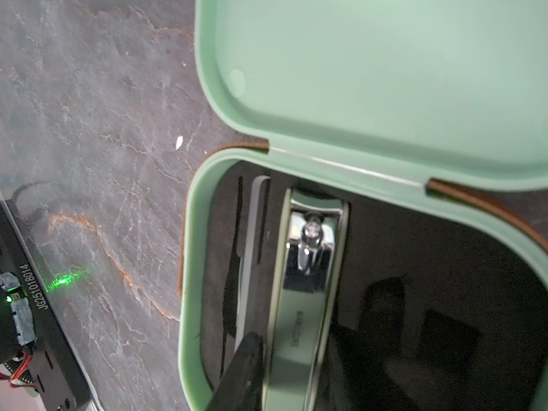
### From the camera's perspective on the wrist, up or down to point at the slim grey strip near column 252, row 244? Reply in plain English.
Nudge it up.

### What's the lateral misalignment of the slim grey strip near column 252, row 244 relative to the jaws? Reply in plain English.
Looks like 0.6 inches to the left.

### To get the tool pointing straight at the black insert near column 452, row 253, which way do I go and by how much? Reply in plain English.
You'd go 1.5 inches to the right and 1.6 inches up.

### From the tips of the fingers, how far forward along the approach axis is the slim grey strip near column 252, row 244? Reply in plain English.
Approx. 0.9 inches.

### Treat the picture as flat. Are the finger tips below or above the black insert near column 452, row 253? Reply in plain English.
The finger tips appear below the black insert near column 452, row 253 in the picture.

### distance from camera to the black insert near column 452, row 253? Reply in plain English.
Approximately 3.0 inches.

